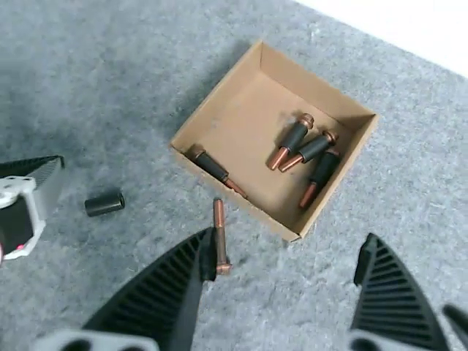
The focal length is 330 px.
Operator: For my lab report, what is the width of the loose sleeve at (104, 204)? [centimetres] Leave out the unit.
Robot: 1.9
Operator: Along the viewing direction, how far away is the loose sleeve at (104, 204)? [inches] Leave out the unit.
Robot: 13.1
